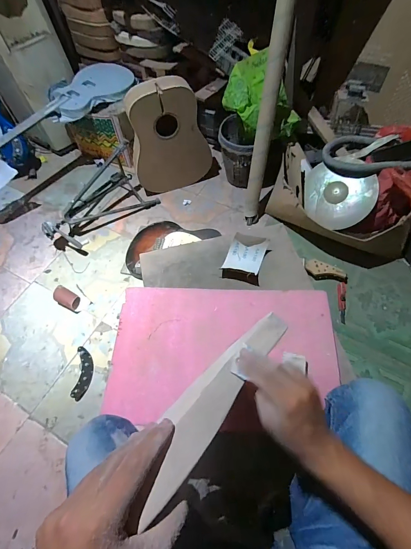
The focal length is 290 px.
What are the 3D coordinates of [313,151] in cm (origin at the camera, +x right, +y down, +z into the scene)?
(48.5, -55.3, 129.2)

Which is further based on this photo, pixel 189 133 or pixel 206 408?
pixel 189 133

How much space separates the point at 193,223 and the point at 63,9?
1.249m

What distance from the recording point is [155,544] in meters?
0.220

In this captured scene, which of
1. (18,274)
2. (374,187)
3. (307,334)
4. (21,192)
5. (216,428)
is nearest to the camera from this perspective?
(216,428)

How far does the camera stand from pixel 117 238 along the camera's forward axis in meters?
1.393

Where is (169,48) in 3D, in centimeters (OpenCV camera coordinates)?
(-17.3, -107.7, 137.3)

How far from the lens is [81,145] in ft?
5.191

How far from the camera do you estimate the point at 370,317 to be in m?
1.142

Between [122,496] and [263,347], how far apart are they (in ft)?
0.868

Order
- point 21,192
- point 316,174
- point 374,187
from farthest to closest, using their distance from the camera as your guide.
point 21,192
point 316,174
point 374,187

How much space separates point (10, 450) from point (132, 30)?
1.815m

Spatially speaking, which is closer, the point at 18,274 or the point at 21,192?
the point at 18,274

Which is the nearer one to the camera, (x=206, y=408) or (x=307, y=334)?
(x=206, y=408)

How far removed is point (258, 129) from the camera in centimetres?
112.7

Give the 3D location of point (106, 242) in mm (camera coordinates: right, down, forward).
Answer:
(-476, -153, 1376)

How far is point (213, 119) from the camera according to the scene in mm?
1547

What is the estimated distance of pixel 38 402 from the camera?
3.434 feet

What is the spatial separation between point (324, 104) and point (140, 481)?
1611mm

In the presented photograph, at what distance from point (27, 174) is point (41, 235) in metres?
0.430

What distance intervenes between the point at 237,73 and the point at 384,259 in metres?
0.972

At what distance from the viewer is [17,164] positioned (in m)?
1.507

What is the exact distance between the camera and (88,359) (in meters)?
1.100
